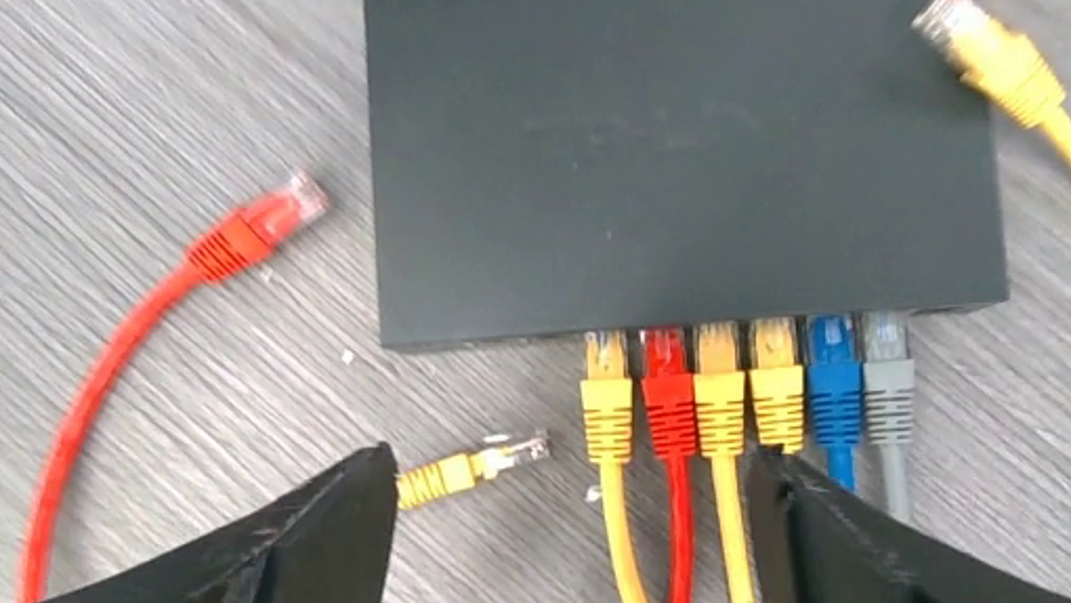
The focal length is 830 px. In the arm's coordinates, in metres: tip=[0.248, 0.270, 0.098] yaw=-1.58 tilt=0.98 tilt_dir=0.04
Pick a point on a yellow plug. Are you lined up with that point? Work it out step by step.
Yellow plug: pixel (607, 387)
Where the gripper would land if it went straight down: (598, 470)
Offset right in the image ≈ 0.003 m
Offset up in the image ≈ 0.021 m
Image right, in the arm's axes = (cos(yaw), sin(yaw)) = (cos(-1.58), sin(-1.58)) = (-0.009, -1.000)
Image up, in the arm's axes = (-sin(yaw), cos(yaw)) = (1.000, -0.009)
Move = offset right · image right + offset up · image up = 0.003 · (-0.009, -1.000) + 0.021 · (1.000, -0.009) = (0.021, -0.003) m
Goal = tip + move = (0.248, 0.270) + (0.021, -0.003) = (0.269, 0.267) m
Length of the move = √(0.021² + (-0.003)²) = 0.021 m
Lined up (within 0.02 m)? 0.021 ≥ 0.02, so no
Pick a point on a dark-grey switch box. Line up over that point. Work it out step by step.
Dark-grey switch box: pixel (681, 133)
Where the gripper would land if it went straight down: (598, 470)
Offset right in the image ≈ 0.022 m
Offset up in the image ≈ 0.084 m
Image right, in the arm's axes = (cos(yaw), sin(yaw)) = (cos(-1.58), sin(-1.58)) = (-0.009, -1.000)
Image up, in the arm's axes = (-sin(yaw), cos(yaw)) = (1.000, -0.009)
Move = offset right · image right + offset up · image up = 0.022 · (-0.009, -1.000) + 0.084 · (1.000, -0.009) = (0.084, -0.023) m
Goal = tip + move = (0.248, 0.270) + (0.084, -0.023) = (0.332, 0.247) m
Length of the move = √(0.084² + (-0.023)²) = 0.087 m
Lined up already (within 0.02 m)? 0.087 ≥ 0.02, so no
